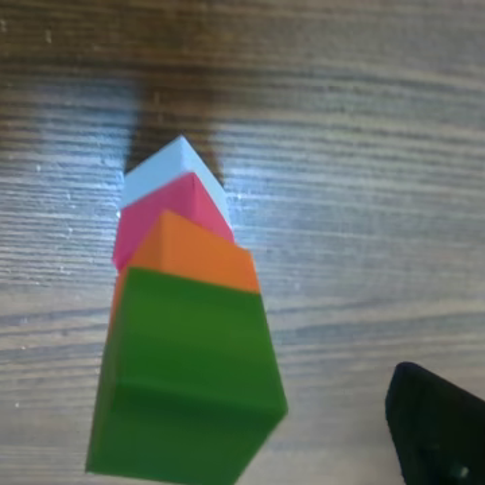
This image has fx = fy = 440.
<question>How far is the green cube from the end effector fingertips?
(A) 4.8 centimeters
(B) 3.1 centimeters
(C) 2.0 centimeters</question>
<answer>B</answer>
